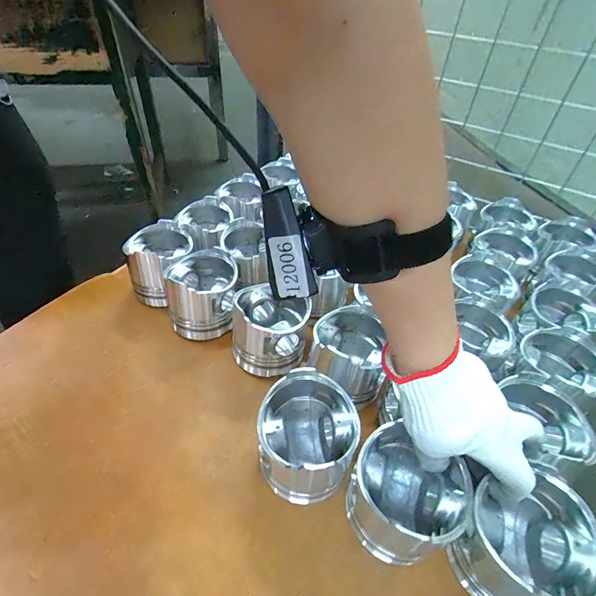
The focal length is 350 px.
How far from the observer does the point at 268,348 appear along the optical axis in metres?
0.386

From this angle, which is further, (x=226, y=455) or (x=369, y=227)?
(x=226, y=455)

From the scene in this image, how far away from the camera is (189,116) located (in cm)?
133.0

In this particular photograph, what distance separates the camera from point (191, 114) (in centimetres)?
132.9

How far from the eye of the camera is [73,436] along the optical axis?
35.6 cm

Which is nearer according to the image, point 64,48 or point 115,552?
point 115,552

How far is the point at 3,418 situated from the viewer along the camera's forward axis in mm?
365

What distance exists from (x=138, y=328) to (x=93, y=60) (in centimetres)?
58.7

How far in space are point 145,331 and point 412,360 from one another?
1.172 feet

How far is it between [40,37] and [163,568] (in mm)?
858

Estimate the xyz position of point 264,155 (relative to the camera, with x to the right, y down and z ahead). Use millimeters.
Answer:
(-74, -313, 769)

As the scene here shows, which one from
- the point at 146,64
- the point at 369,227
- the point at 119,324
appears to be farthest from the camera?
the point at 146,64

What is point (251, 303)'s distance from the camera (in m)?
0.427

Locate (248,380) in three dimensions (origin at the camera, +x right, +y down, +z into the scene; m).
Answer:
(-0.058, 0.096, 0.409)

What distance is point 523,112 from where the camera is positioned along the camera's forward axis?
0.518 metres

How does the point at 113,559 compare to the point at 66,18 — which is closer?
the point at 113,559

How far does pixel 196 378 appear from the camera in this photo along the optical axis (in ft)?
1.348

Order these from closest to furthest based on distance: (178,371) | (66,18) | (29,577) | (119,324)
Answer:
1. (29,577)
2. (178,371)
3. (119,324)
4. (66,18)

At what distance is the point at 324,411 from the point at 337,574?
0.132 metres

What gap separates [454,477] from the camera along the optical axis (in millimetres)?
282

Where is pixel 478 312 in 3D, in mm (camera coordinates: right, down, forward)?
(221, 18, 430)

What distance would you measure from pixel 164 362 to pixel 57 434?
0.406 feet

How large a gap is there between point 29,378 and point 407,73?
1.565 feet
